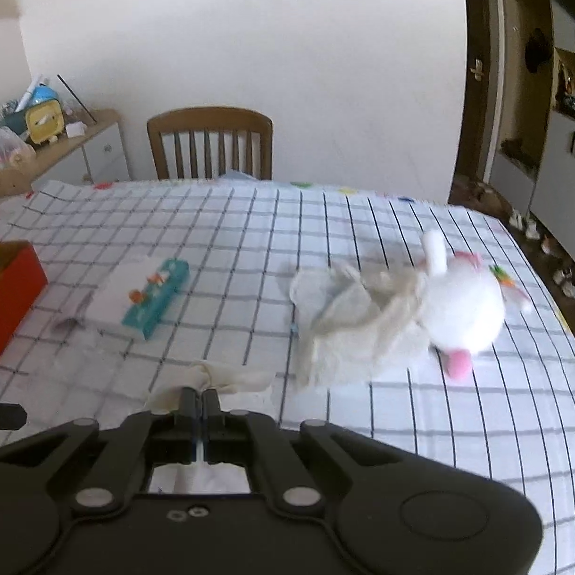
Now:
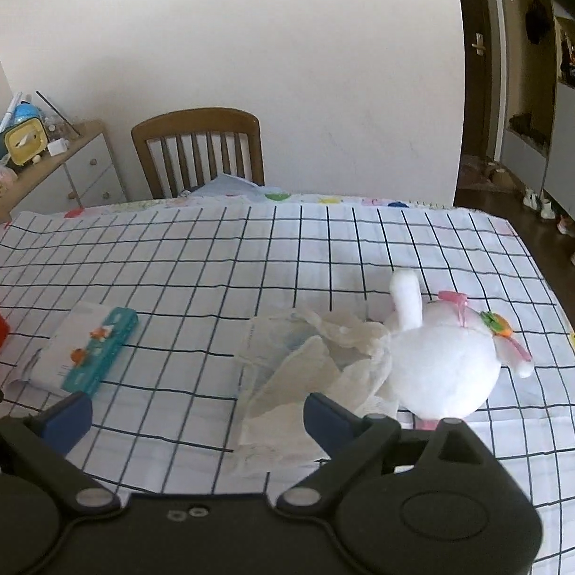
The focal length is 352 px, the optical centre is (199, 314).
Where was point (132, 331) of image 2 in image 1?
[184, 281]
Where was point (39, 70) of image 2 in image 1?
[61, 55]
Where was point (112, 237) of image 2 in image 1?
[148, 207]
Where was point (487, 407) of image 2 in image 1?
[493, 350]
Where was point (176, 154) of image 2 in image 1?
[187, 148]
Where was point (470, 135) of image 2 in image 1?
[461, 155]
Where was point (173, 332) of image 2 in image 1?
[224, 283]
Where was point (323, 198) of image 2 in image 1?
[342, 188]
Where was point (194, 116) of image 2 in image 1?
[208, 113]
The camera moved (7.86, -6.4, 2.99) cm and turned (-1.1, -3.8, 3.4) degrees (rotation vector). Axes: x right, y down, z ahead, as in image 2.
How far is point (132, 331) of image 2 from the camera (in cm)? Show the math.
Match in image 1: (184, 281)
Lens distortion: small
Without the rotation = (184, 281) rotated by (1.1, 3.8, -3.4) degrees = (205, 274)
Shift in x = 205 - 132 = 73 px
Pixels from centre = 205 - 199 = 6 px
Depth = (focal length · move right - pixels from centre · move ahead) / shift = (352 · 7.86 - 6 · 2.99) / 73 = (2766.72 - 17.94) / 73 = 2748.78 / 73 = 37.7 cm
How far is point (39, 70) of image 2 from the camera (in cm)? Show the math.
Match in image 1: (61, 55)
Lens distortion: too large to triangulate
Depth by eye ≈ 96.8 cm
